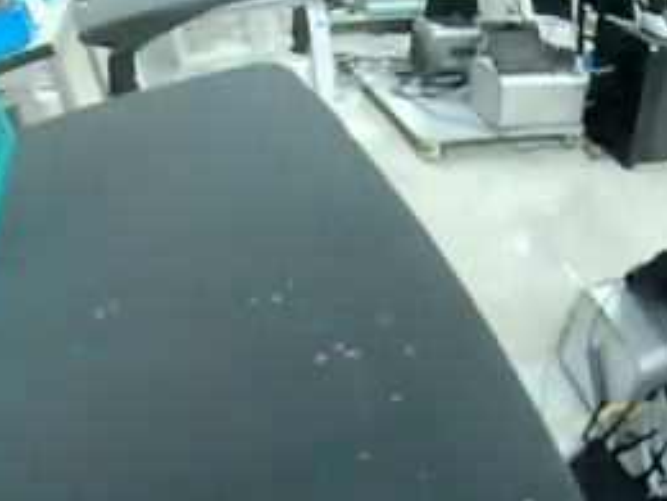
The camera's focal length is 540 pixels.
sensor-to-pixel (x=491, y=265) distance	1.54 metres
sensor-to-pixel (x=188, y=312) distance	0.38 metres
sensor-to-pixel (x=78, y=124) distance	0.67 metres
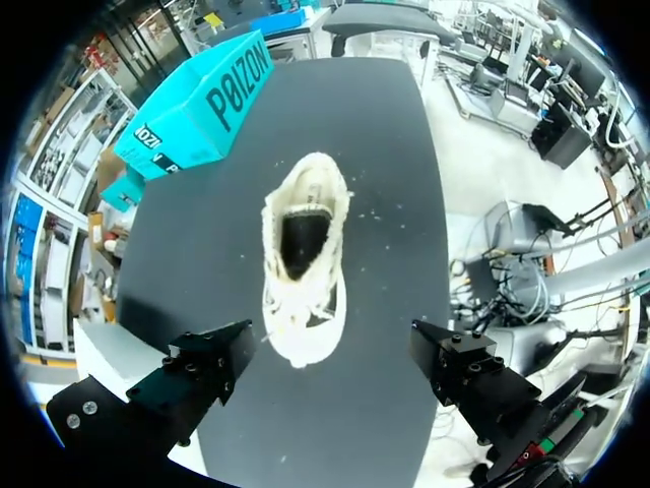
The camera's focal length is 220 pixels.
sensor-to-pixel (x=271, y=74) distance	0.45 metres
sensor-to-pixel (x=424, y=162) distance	0.31 metres
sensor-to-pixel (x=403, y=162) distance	0.31 metres
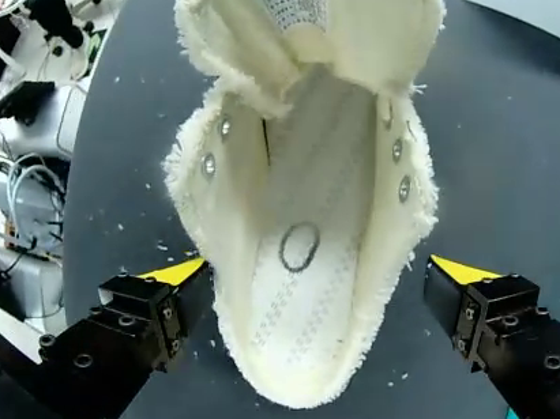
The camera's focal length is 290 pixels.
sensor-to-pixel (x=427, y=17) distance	0.07 metres
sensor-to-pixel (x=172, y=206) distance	0.19 metres
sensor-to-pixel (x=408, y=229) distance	0.09 metres
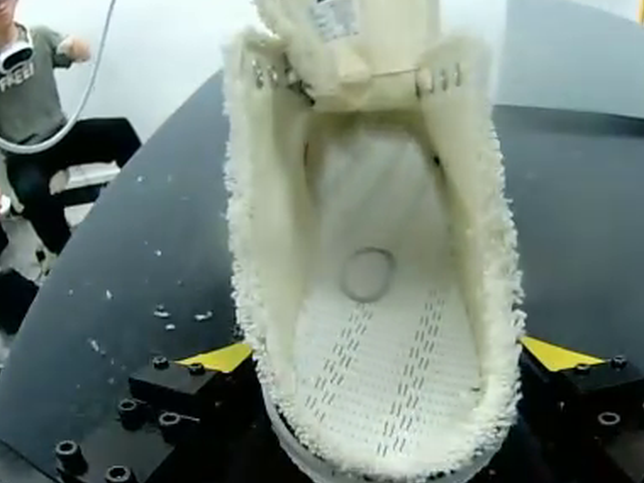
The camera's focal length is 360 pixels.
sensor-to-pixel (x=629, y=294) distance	0.12 metres
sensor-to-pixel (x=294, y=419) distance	0.08 metres
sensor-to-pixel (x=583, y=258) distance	0.15 metres
